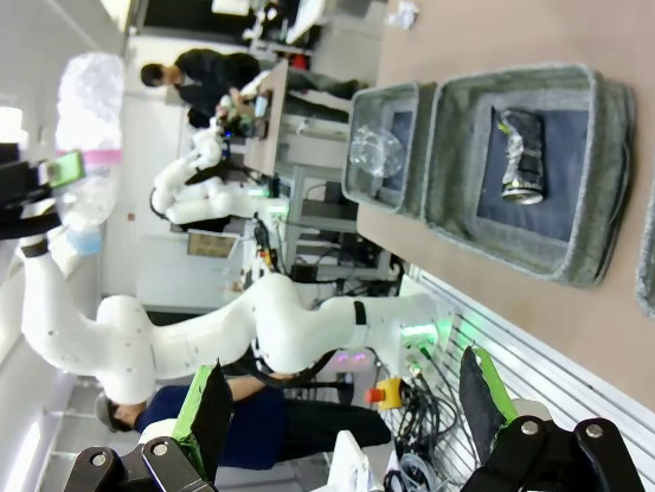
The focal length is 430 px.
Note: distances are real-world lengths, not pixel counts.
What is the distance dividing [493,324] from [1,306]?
282.5 cm

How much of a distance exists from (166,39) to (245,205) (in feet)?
14.615

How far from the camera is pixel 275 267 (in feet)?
7.471

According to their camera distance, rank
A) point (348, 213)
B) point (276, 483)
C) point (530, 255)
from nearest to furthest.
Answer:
1. point (530, 255)
2. point (348, 213)
3. point (276, 483)

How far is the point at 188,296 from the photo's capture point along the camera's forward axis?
5.563m

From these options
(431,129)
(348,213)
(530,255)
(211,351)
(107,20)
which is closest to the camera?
(530,255)

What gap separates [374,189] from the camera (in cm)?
93.8

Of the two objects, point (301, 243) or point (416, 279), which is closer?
point (416, 279)

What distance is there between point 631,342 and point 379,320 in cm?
58.4

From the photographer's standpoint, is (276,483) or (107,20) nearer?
(276,483)

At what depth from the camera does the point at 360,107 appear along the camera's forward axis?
89.2 centimetres

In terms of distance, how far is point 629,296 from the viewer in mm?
361

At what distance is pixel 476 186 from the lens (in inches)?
23.99

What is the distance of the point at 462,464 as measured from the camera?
0.789m

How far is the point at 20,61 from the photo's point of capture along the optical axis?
2288 mm

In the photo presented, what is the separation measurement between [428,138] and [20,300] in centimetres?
307.3

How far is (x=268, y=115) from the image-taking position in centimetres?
220.9

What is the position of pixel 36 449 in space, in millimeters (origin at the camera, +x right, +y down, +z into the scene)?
(-2252, 1556, 2544)

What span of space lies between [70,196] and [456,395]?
2.624ft

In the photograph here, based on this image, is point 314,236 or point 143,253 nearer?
point 314,236

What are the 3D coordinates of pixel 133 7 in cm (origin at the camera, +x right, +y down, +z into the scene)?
(-263.9, -324.6, 488.1)

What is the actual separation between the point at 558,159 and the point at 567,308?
17.6cm

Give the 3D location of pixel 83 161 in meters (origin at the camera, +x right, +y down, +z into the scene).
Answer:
(-0.195, -0.068, 0.305)
